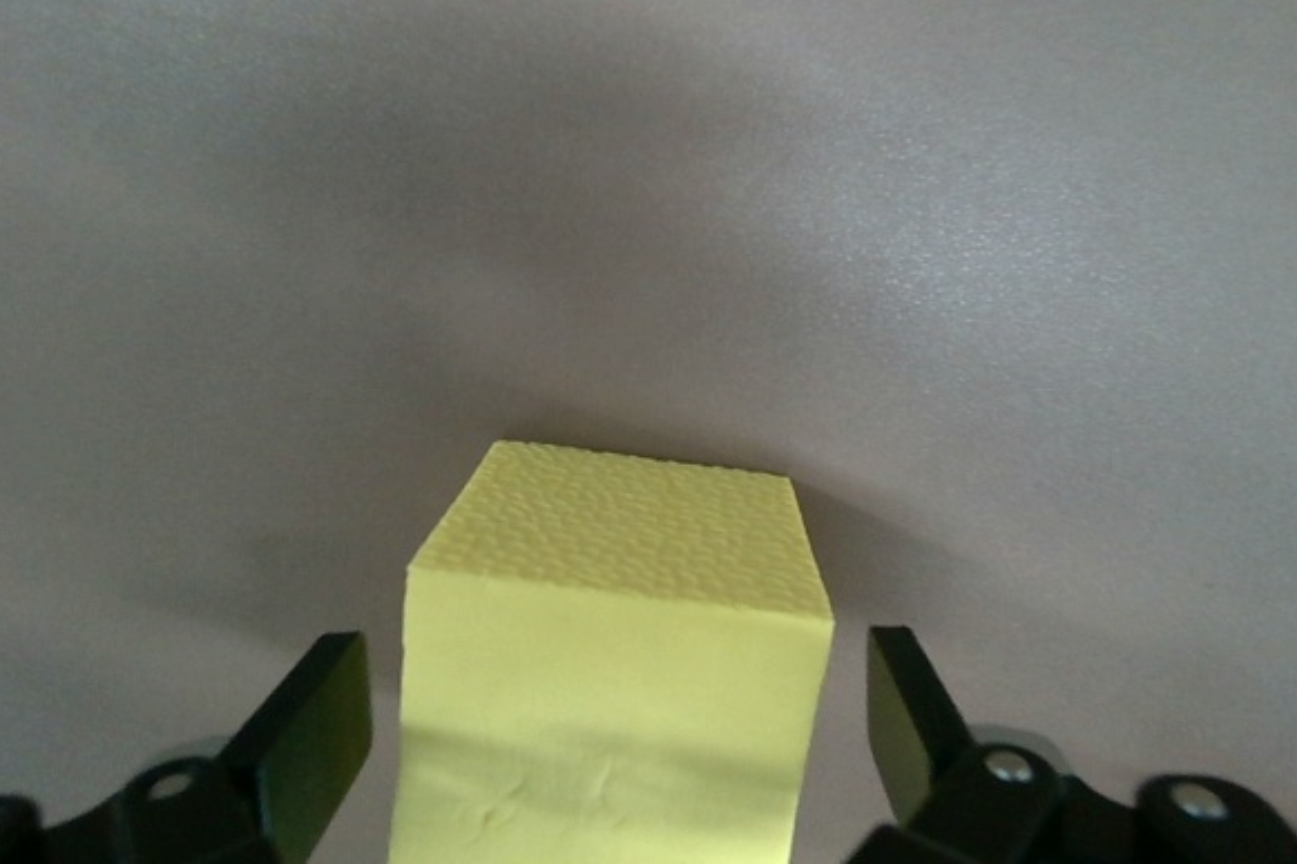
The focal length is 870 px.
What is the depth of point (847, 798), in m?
0.187
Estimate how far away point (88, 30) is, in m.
0.164
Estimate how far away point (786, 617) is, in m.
0.116
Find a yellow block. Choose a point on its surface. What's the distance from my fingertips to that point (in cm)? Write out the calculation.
Where the fingertips would meet: at (618, 646), depth ~ 16.4 cm
Yellow block: at (617, 630), depth ~ 11.6 cm
Ahead = object depth - fingertip depth = 11.6 - 16.4 = -4.8 cm
Right of the fingertips ~ 0.3 cm
Down from the fingertips ~ -2.0 cm
Distance = sqrt(ahead**2 + right**2 + down**2) = sqrt((-4.8)**2 + 0.3**2 + (-2.0)**2) = 5.2 cm
